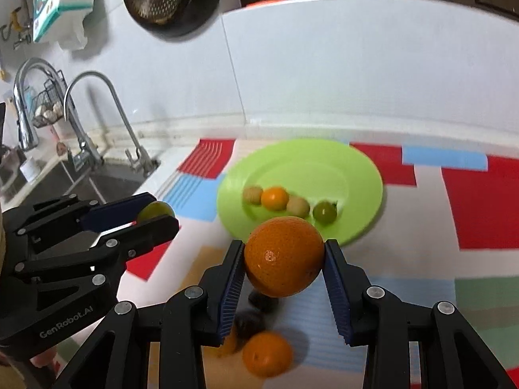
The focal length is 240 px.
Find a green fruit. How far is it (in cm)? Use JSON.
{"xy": [325, 212], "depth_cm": 26.5}
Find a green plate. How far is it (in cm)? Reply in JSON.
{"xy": [314, 169], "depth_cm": 35.5}
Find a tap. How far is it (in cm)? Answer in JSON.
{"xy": [144, 160], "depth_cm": 45.3}
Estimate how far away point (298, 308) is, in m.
0.210
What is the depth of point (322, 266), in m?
0.107
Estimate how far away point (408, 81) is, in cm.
30.1
